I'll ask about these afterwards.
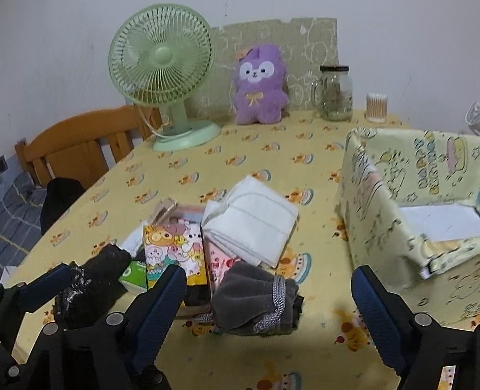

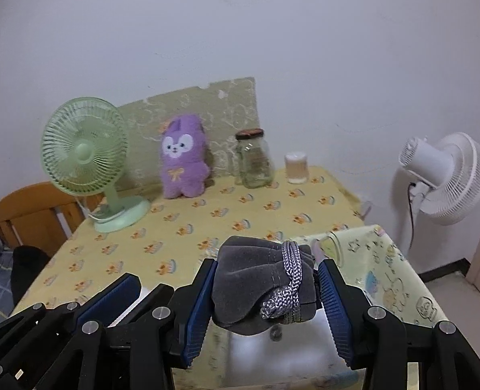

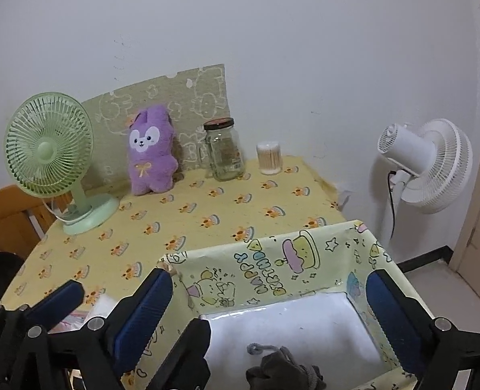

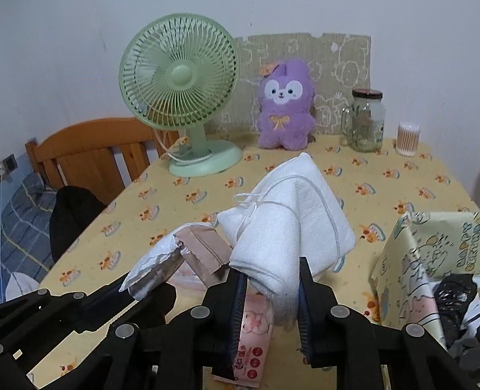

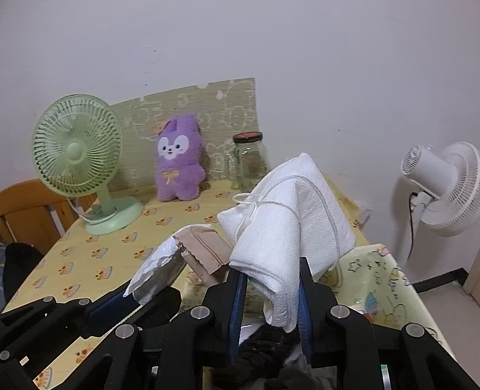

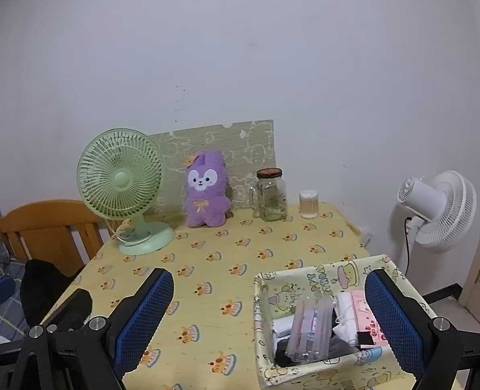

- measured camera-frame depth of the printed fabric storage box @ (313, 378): 168 mm
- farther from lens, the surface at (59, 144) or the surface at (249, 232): The surface at (59, 144)
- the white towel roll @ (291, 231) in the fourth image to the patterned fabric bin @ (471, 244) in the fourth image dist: 202 mm
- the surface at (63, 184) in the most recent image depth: 795 mm
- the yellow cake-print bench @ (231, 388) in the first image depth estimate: 126 mm
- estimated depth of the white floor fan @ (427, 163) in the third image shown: 510 mm
